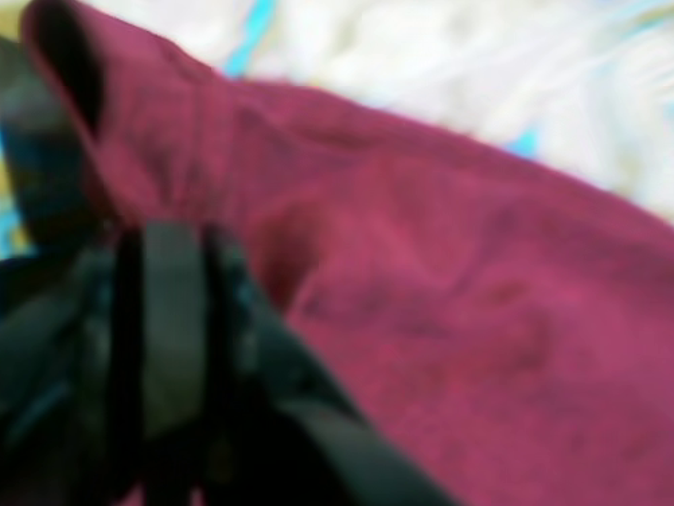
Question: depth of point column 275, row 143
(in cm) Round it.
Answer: I'd say 15 cm.

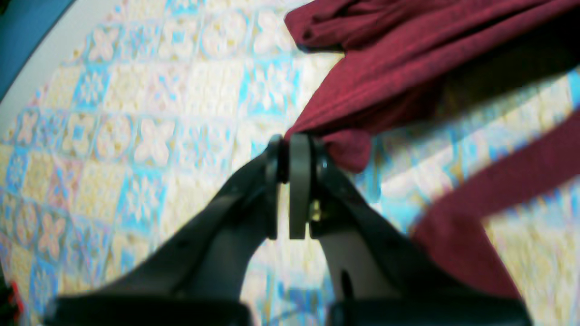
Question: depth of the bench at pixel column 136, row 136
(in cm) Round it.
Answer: I'd say 38 cm.

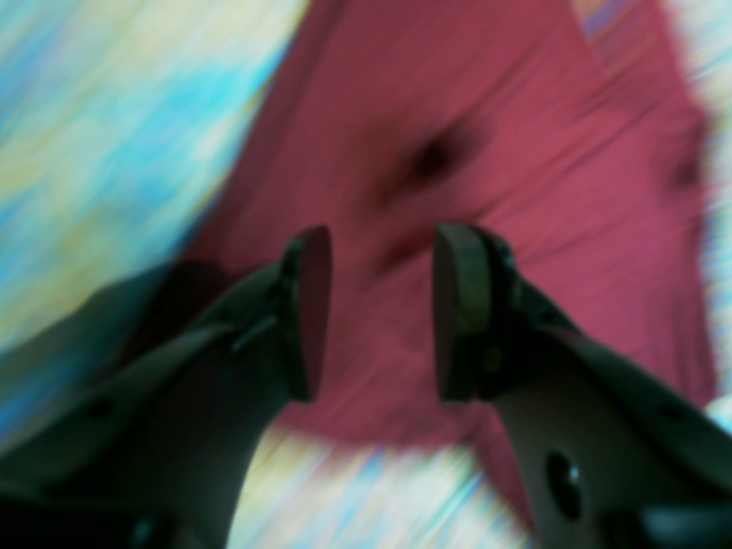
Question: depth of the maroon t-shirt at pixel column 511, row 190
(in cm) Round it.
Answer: I'd say 28 cm.

